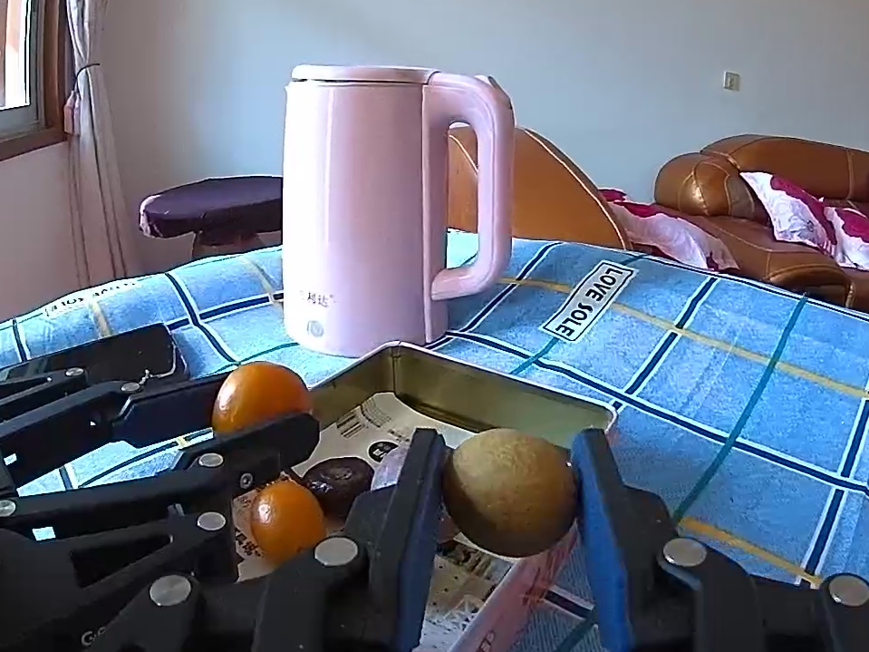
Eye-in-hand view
need width of the round brown-green fruit
Reply in plain English.
=> From the image, the width of the round brown-green fruit is estimated at 1.1 in.
Need the farther of the blue checked cloth and the round brown-green fruit from the camera. Reply in plain English.
=> Of the two, the blue checked cloth and the round brown-green fruit, the farther is the blue checked cloth.
please estimate depth for the orange at <262, 390>
Reply in plain English.
=> The range from the camera to the orange at <262, 390> is 6.8 in.
Using depth, how far is the orange at <262, 390> from the round brown-green fruit at <508, 484>? Reply in plain English.
=> A straight line from the orange at <262, 390> to the round brown-green fruit at <508, 484> would be 4.3 in long.
